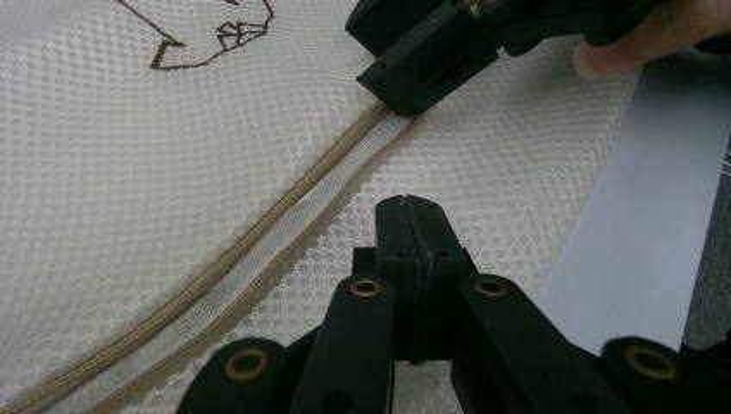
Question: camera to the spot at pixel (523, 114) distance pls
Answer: About 13.7 cm

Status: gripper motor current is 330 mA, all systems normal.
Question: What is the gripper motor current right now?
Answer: The gripper motor current is 330 mA.

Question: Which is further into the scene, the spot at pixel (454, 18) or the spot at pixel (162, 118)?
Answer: The spot at pixel (162, 118)

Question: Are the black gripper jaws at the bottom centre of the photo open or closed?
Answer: Closed together

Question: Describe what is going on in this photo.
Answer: A white mesh fabric item with a beige-edged zipper strip lies across the view, with some dark brown line stitching near the top left. A black gripper reaches in from the bottom, and another black gripper-like device touches the far end of the strip. Part of a person's finger shows at the top right, with a plain white surface below it.

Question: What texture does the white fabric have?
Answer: It is a mesh covered in small, honeycomb-like holes.

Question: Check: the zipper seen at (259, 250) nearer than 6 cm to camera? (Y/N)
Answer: N

